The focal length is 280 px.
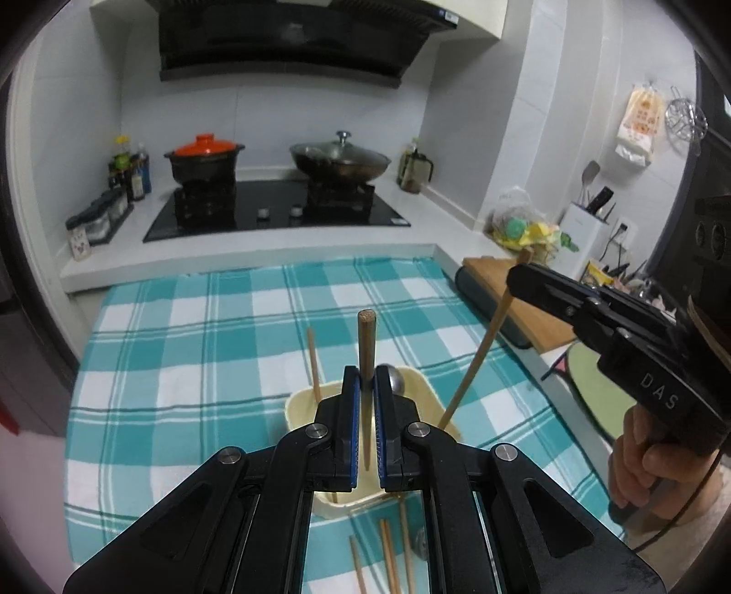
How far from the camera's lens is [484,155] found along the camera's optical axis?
789 mm

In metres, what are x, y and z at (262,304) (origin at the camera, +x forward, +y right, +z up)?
(0.532, -0.199, -0.004)

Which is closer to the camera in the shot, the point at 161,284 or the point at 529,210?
the point at 161,284

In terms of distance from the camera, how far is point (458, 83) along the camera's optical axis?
793 mm

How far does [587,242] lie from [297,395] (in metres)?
0.914

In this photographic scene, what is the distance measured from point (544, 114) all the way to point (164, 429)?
4.215ft

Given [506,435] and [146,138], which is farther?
[146,138]

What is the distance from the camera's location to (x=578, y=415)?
1.230 feet

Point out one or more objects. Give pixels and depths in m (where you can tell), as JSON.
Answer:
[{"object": "cream plastic utensil holder", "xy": [298, 403], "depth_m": 0.267}, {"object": "brown wooden chopstick", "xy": [367, 347]}, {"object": "thin wooden chopstick", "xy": [313, 363]}, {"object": "metal spoon", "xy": [396, 378]}]

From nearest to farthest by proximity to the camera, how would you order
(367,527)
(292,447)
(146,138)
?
(292,447) → (367,527) → (146,138)

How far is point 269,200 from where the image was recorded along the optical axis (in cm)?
79.2

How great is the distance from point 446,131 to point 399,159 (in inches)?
10.90

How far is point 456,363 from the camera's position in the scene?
1.649ft

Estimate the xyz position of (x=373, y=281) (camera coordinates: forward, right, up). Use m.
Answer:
(0.657, 0.025, 0.048)

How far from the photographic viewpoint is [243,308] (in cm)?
51.3

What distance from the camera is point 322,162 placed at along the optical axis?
0.692 m

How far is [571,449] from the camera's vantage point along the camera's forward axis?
36.6 cm

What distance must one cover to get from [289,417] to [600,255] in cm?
104.7
